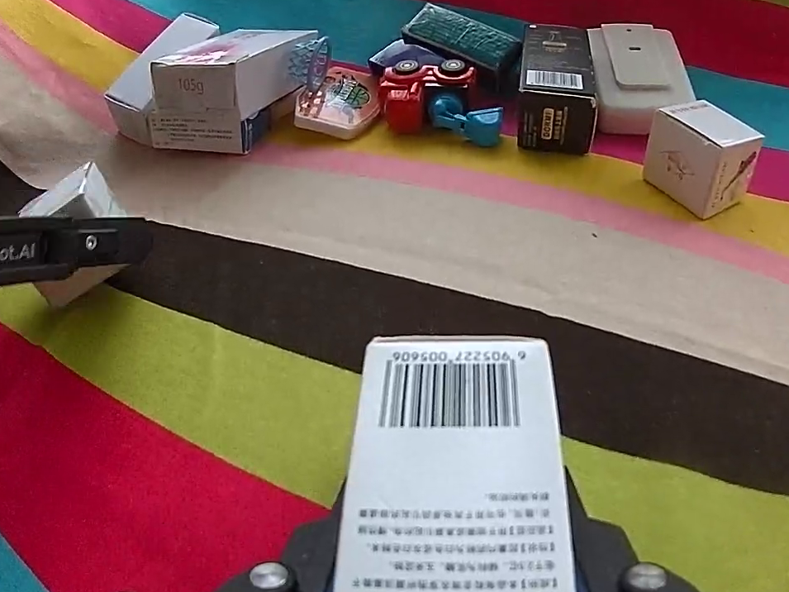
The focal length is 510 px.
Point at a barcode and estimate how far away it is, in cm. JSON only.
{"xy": [452, 395], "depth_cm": 9.8}
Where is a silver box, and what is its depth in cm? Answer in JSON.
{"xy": [77, 198], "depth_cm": 14.9}
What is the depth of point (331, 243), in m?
0.198
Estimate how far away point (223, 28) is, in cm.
29.8
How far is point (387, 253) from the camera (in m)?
0.192
